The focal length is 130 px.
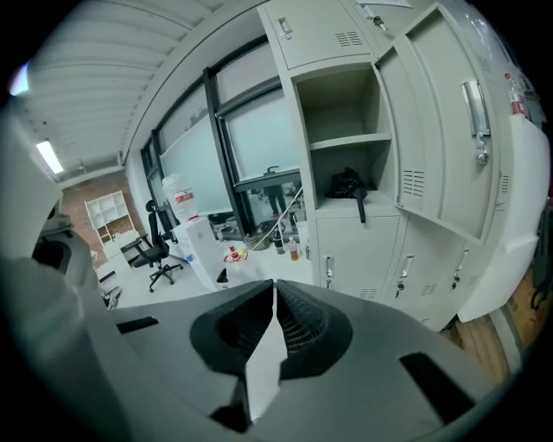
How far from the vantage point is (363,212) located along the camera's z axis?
0.33 meters

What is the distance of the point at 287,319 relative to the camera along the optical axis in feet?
0.30

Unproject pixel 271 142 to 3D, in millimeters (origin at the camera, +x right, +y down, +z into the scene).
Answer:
(-54, -730, 1130)

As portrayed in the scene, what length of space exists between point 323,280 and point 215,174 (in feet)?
5.37

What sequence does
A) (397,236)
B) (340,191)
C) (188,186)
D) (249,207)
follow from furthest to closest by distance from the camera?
(249,207), (188,186), (340,191), (397,236)

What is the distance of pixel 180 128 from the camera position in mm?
1496

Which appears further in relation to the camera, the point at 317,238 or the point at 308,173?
the point at 317,238

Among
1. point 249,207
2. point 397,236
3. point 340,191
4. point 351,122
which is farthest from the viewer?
point 249,207

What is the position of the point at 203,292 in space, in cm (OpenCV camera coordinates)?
(-92.6, 92.1, 137.8)

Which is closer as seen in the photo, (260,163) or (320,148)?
(320,148)

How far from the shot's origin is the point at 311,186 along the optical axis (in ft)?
1.25

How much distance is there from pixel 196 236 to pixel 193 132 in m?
1.44

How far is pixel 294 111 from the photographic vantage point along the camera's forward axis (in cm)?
31.2

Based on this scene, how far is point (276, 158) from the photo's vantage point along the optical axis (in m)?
1.18

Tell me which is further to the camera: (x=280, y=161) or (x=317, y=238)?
(x=280, y=161)

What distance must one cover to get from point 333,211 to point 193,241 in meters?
1.25

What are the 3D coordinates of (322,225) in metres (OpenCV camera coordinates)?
(0.148, 0.023, 0.413)

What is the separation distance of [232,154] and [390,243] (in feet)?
5.01

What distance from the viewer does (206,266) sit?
1.23 m

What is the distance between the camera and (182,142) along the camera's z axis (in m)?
1.57

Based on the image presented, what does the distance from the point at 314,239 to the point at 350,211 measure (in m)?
0.16

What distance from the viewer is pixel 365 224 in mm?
356

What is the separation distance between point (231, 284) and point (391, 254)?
4.326ft
